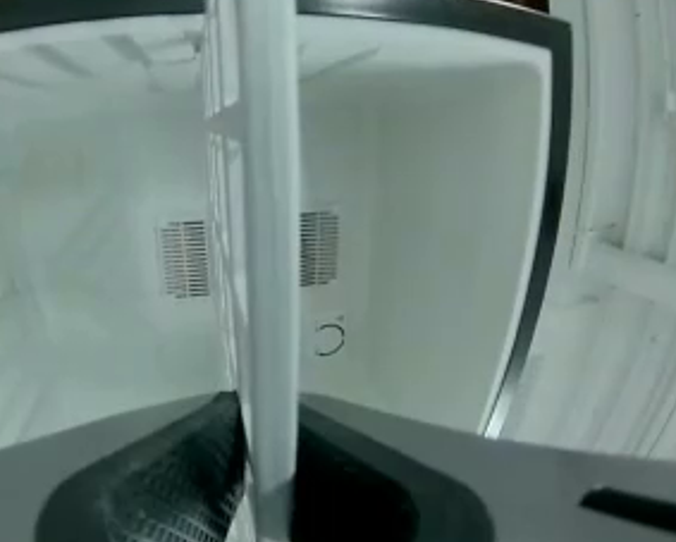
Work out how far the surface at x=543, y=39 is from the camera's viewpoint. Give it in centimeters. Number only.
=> 18.2
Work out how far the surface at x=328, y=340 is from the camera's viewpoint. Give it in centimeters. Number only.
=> 45.9
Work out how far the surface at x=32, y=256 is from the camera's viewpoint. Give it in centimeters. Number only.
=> 26.6
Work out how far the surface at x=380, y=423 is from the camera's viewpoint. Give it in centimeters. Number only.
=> 9.1
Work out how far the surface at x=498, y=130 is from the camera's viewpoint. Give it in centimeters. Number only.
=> 22.1
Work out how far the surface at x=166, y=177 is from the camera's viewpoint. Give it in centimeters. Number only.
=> 29.8
